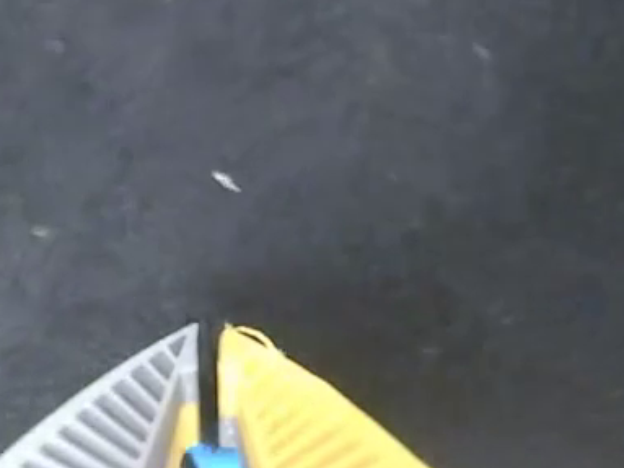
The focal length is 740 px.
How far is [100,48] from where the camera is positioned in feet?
0.359

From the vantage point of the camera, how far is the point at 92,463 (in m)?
0.092

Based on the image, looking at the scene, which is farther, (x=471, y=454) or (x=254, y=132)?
(x=471, y=454)

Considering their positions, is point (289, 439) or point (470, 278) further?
point (470, 278)

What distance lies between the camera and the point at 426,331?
0.130 meters

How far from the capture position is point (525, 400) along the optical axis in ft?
0.448

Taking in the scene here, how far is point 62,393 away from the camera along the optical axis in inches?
4.83

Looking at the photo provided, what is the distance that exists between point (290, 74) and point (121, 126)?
27 mm

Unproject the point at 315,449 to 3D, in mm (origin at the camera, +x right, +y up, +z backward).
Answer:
(0, -29, -99)

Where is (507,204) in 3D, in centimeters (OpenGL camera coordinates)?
(3.2, 0.5, -12.6)

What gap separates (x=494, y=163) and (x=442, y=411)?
0.147ft

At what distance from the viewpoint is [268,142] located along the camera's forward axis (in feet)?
0.384

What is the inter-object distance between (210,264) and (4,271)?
3.3 cm

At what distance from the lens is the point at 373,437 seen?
0.101 meters

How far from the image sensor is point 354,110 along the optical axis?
118mm

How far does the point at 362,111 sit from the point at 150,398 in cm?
5.5

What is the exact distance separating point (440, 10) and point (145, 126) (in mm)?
49

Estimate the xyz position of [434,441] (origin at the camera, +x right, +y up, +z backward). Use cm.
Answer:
(2.2, -3.7, -13.6)

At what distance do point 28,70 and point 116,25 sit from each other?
15 mm

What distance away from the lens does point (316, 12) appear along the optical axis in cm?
11.3

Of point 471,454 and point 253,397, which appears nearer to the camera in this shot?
point 253,397
